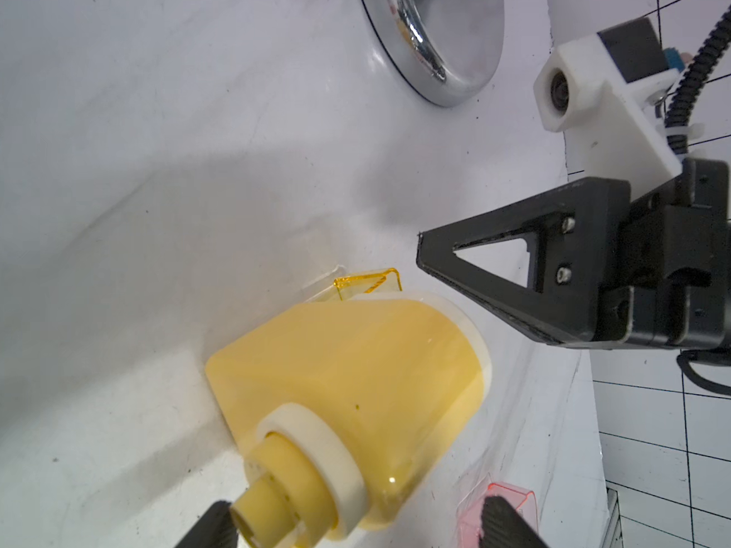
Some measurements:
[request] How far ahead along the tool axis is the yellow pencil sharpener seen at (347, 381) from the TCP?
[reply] About 1.4 centimetres
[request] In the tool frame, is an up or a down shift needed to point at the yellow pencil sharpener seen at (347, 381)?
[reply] Up
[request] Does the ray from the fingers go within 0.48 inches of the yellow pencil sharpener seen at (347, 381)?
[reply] No
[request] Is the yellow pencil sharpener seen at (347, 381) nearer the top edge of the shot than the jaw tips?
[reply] Yes
